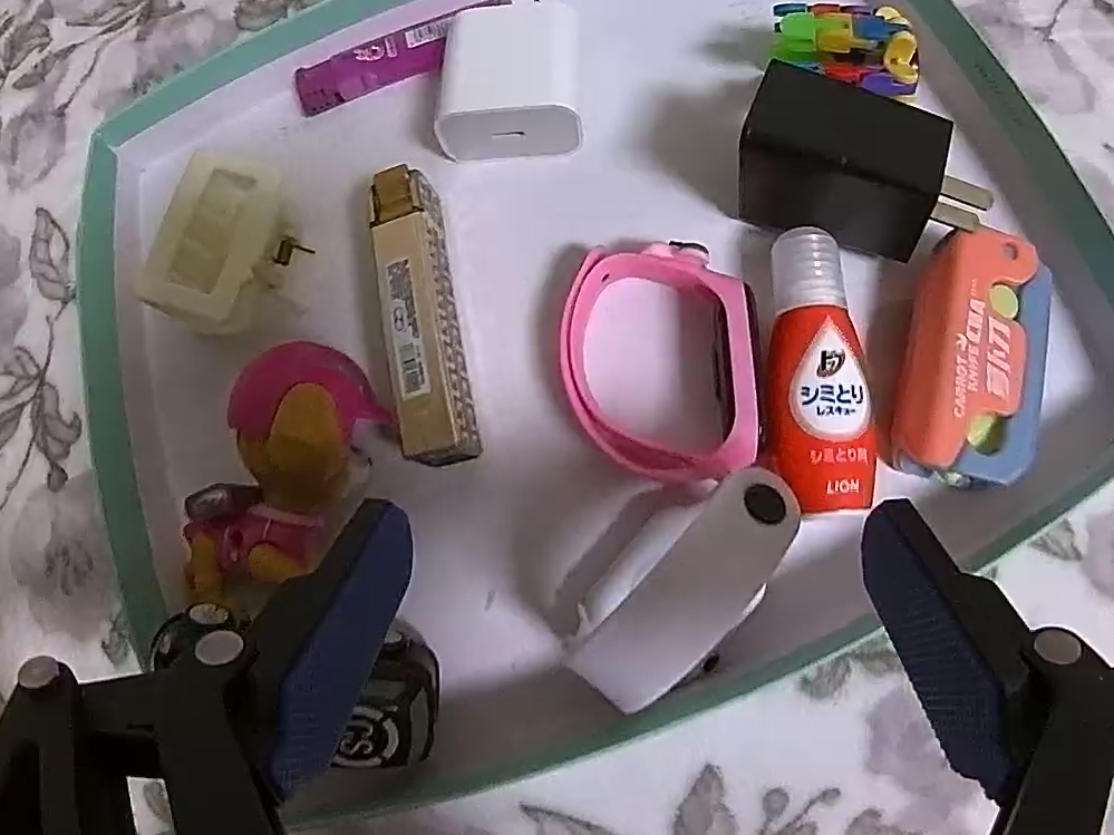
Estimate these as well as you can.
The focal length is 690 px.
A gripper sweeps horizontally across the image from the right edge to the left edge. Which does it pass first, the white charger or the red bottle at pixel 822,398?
The red bottle.

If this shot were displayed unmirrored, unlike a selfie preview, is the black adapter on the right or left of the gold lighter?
Right.

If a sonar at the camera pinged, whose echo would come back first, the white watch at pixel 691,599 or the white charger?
The white watch.

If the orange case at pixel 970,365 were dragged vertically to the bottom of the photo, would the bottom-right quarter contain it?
Yes.

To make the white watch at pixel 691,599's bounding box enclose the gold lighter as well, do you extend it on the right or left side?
Left.

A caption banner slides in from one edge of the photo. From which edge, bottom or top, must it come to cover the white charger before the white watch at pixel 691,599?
Top.

